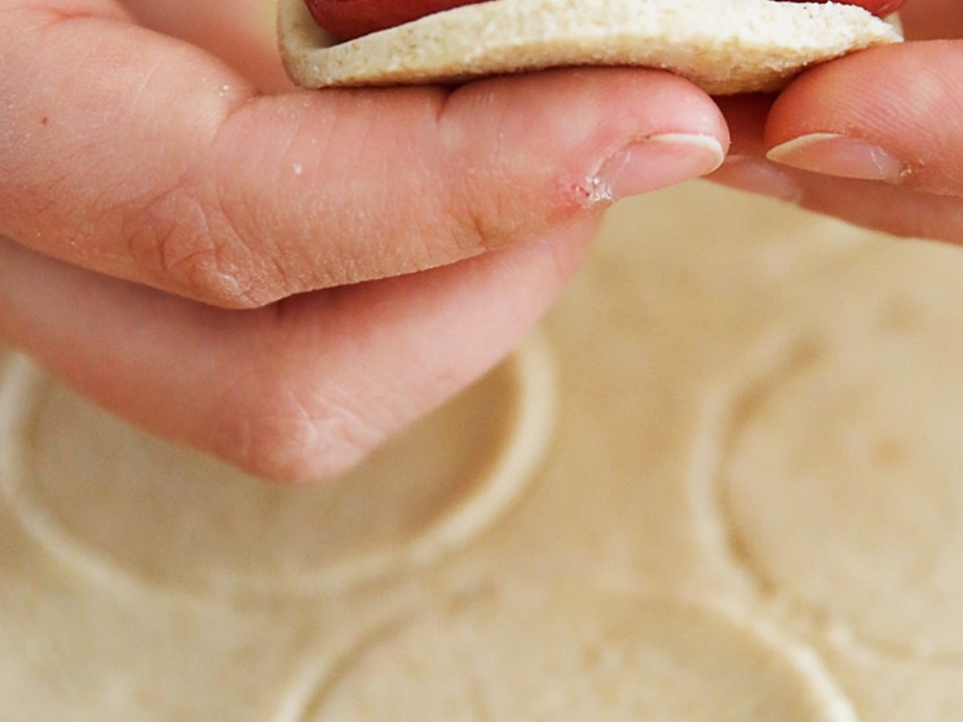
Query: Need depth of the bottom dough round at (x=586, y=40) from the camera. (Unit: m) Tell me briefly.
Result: Along the camera's viewing axis, the bottom dough round at (x=586, y=40) is 0.206 m out.
